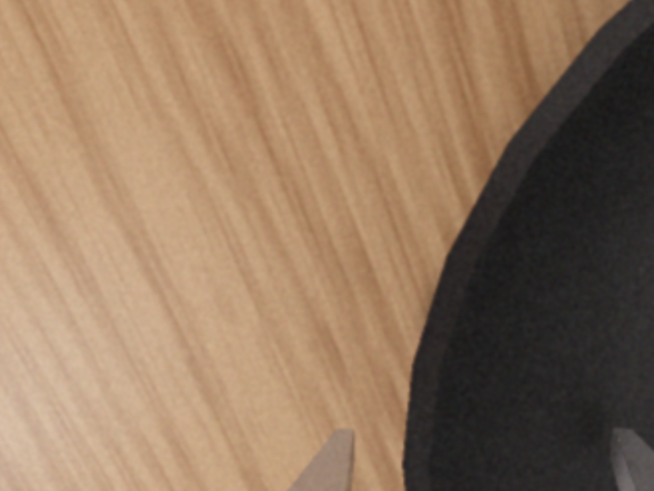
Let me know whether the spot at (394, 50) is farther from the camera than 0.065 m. yes
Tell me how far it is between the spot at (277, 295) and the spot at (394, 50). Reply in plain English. roughly 0.043 m
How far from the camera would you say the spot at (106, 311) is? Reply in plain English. 0.138 m from the camera.
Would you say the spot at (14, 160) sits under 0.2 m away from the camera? yes
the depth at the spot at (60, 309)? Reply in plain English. Around 0.139 m.
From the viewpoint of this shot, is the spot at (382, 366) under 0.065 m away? no
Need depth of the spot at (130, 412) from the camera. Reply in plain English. Around 0.147 m.
